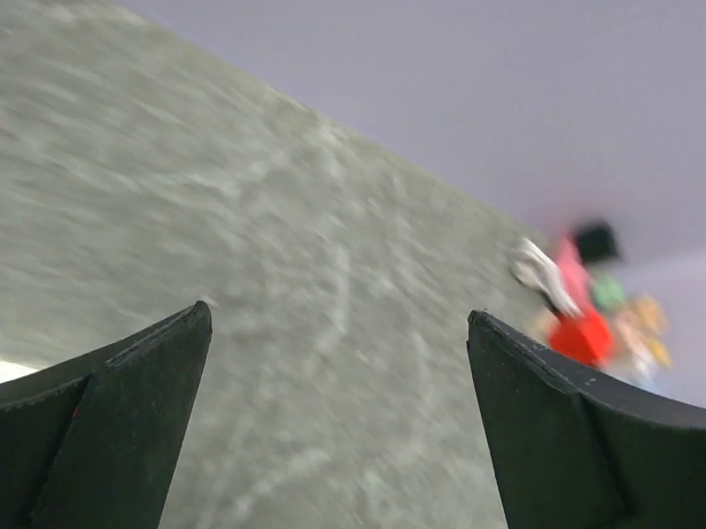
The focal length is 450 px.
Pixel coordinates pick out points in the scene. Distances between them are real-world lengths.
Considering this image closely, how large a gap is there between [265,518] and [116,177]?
32.9 cm

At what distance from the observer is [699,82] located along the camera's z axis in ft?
1.590

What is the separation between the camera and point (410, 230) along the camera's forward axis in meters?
0.603

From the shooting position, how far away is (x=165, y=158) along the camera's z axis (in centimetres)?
43.3

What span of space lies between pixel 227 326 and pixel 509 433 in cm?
34.8

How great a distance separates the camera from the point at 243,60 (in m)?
0.507

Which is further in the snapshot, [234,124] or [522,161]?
[522,161]

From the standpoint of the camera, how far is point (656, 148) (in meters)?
0.582

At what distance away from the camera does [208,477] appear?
1.218 feet

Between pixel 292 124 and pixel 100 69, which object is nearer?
pixel 100 69

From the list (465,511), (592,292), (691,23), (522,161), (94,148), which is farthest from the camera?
(592,292)

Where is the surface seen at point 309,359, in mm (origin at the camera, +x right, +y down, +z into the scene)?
(-44, 97, 458)

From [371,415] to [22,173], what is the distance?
390 mm

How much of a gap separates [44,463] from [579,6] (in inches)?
20.36

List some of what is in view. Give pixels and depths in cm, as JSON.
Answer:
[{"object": "red cube", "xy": [581, 336], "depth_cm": 61.7}]

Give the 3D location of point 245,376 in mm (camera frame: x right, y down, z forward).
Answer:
(-100, 104, 415)

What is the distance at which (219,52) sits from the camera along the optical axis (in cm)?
49.9

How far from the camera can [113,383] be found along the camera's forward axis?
9.0 cm
